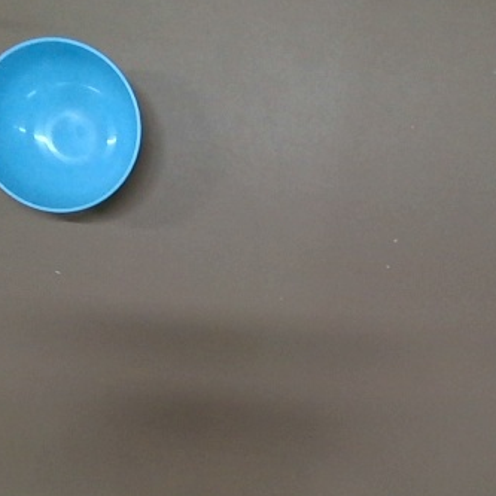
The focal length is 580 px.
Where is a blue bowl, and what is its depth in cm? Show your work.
Pixel: (57, 121)
Endpoints: (56, 37), (56, 212)
Size in the image = 212 - 37 = 175 px
Physical size ≈ 13.6 cm
Depth = focal length × physical size / size in the image = 580 × 13.6 / 175 = 45.1 cm
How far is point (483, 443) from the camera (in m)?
0.559
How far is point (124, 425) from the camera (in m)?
0.552
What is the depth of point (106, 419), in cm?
55.1
